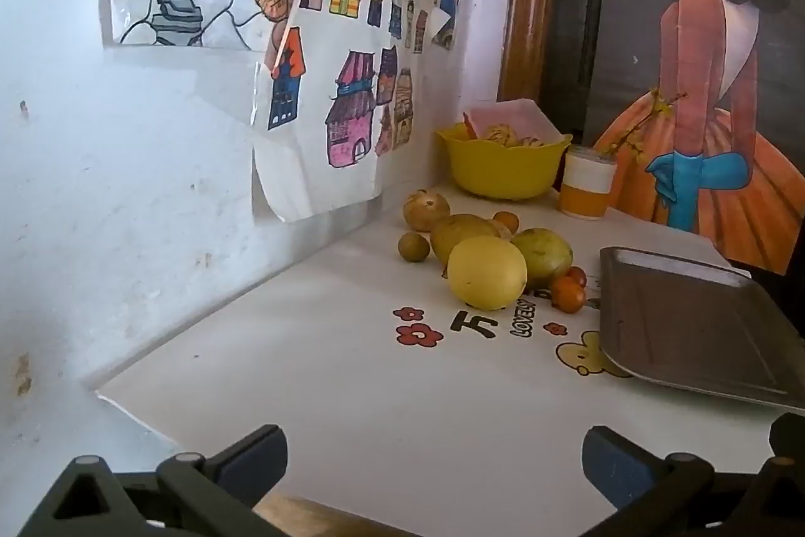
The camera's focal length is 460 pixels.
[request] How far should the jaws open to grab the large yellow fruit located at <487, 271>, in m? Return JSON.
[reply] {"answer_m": 0.058}
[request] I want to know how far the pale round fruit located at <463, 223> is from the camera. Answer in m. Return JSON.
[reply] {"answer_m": 0.393}
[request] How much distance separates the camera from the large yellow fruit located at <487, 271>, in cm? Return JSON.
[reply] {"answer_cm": 32.9}
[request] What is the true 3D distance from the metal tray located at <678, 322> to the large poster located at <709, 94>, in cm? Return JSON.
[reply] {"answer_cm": 77.3}
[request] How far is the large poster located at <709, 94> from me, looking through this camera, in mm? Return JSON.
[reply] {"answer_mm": 810}
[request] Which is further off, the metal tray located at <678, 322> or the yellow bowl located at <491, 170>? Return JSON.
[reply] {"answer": "yellow bowl"}
